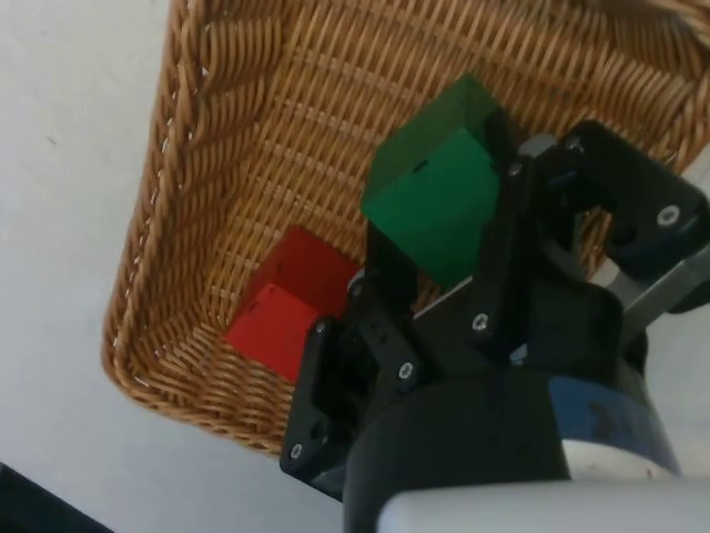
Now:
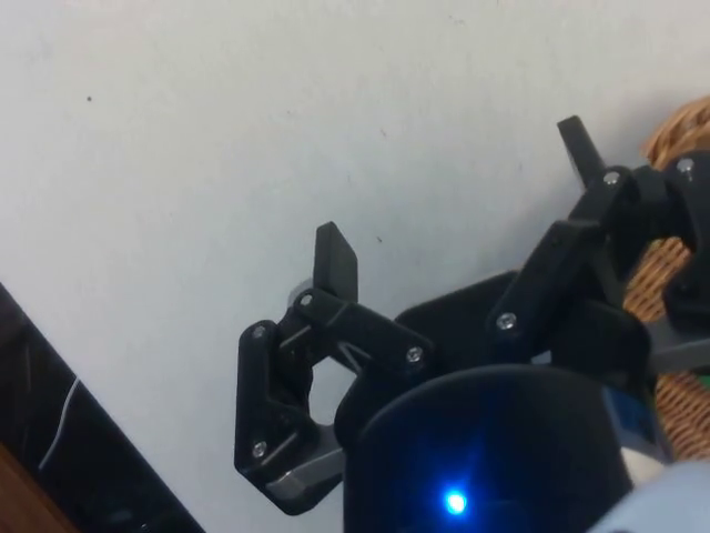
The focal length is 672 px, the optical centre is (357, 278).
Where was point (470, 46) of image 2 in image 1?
out of view
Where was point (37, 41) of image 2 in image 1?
out of view
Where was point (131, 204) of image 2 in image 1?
out of view
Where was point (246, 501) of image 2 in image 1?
[88, 465]
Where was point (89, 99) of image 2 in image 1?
out of view
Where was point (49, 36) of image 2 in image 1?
out of view
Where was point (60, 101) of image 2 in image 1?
out of view
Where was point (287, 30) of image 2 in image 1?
out of view
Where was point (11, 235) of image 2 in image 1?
out of view
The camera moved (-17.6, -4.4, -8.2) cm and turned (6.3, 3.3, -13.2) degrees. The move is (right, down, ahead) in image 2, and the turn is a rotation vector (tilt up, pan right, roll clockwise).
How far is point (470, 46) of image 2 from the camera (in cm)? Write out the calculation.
In image 1: out of view, so can't triangulate
Depth ≈ 36.4 cm
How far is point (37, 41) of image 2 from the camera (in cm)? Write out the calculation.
In image 1: out of view, so can't triangulate
Depth ≈ 41.7 cm
